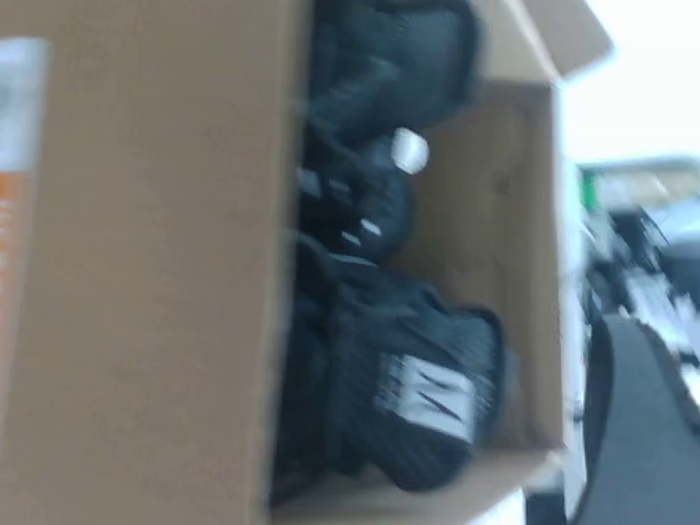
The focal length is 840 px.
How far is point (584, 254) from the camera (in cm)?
150.0
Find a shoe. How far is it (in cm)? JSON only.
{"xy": [392, 59], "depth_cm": 32.0}
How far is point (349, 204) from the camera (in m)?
0.330
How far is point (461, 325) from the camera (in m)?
0.343
